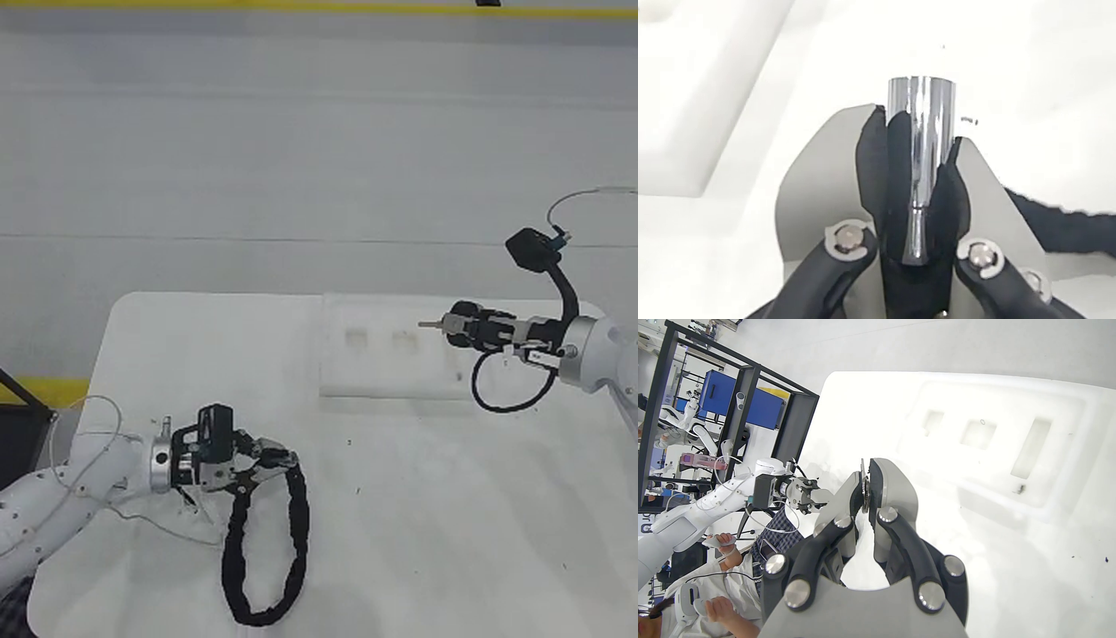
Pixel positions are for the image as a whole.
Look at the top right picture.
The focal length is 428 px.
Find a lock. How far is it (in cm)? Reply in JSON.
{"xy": [919, 126], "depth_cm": 11.6}
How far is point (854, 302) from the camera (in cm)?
8.4
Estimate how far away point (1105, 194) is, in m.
0.238
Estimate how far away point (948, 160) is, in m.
0.116
